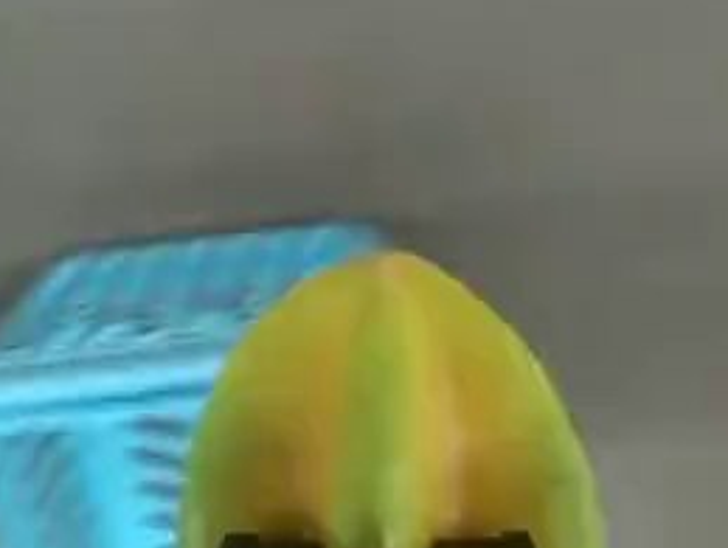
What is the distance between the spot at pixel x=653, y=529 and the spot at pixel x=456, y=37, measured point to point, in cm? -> About 30.9 centimeters.
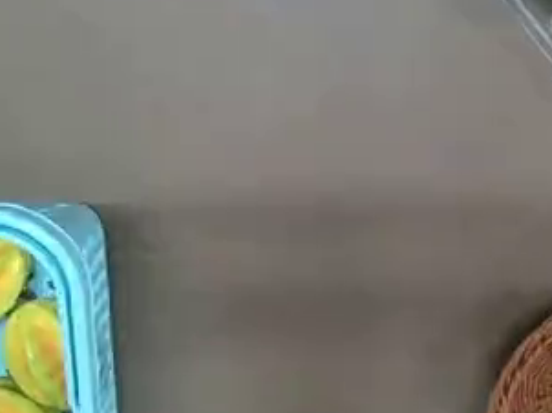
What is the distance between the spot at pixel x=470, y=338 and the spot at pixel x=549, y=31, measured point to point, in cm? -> About 29.4 centimeters.
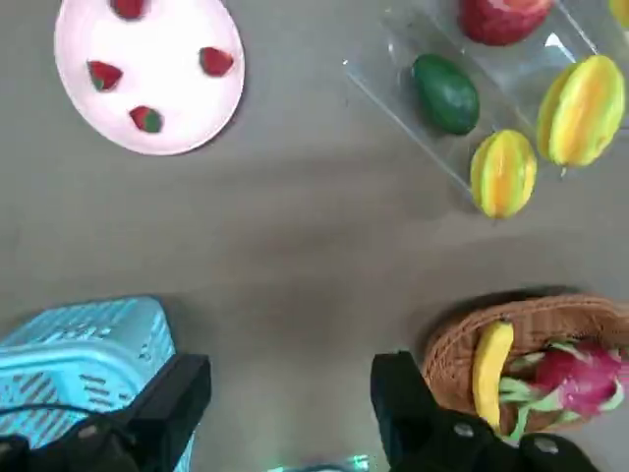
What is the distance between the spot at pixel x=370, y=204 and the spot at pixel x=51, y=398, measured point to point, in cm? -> About 52.4 centimeters.
